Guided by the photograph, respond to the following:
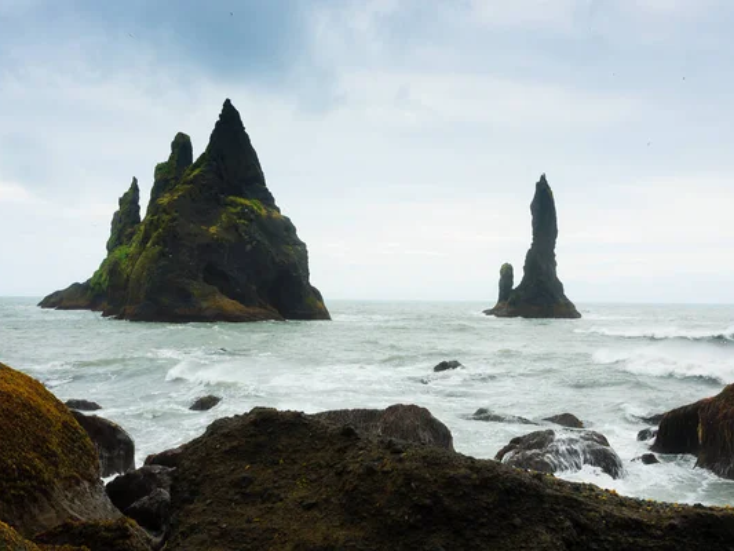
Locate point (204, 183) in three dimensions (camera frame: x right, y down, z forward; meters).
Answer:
(-20.88, -11.78, 73.00)

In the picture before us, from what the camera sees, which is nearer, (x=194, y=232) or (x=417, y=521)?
(x=417, y=521)

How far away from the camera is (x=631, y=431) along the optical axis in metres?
14.2

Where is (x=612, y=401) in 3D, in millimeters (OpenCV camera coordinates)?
(8087, 4157, 18340)

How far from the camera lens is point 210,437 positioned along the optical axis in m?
4.74

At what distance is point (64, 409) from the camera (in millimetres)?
5249

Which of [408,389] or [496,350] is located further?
[496,350]

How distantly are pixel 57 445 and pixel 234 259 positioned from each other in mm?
64712

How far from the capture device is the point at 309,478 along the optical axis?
4.07 metres

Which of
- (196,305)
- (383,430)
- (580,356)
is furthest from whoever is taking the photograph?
(196,305)

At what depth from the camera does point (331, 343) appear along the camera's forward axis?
3620 cm

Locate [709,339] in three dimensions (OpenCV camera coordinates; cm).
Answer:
(2773, 518, 4473)

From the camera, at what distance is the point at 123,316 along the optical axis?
6614 cm

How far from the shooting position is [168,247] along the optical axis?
6435cm

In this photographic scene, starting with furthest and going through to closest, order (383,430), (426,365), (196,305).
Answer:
(196,305), (426,365), (383,430)

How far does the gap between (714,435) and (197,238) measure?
204 ft

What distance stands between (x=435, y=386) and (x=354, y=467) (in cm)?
1709

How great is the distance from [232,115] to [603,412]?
240 ft

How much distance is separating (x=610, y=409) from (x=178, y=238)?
186 ft

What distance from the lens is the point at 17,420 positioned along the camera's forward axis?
177 inches

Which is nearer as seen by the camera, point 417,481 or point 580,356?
point 417,481

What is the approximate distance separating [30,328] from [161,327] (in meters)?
10.1

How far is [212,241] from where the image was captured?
6673 cm
